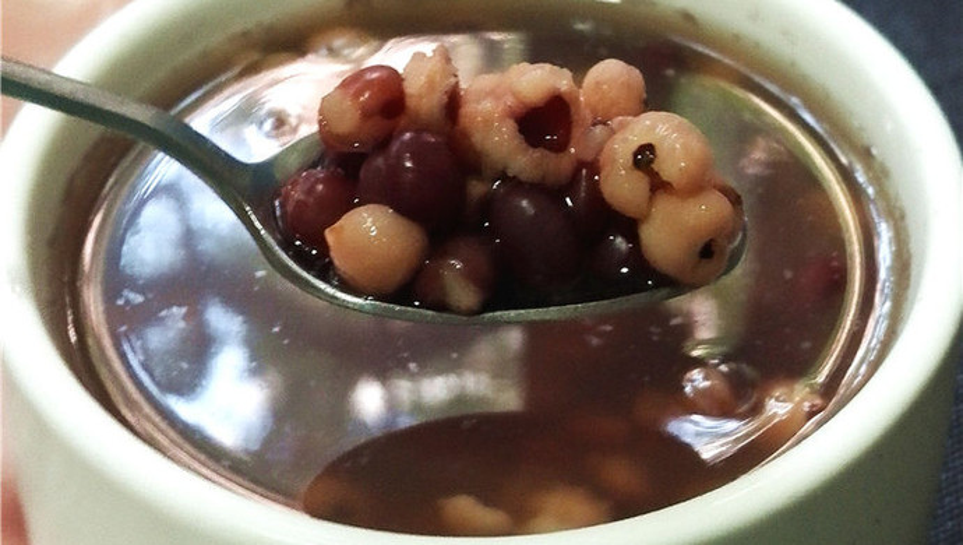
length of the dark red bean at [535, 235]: 0.4 inches
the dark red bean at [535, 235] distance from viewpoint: 6.8 inches
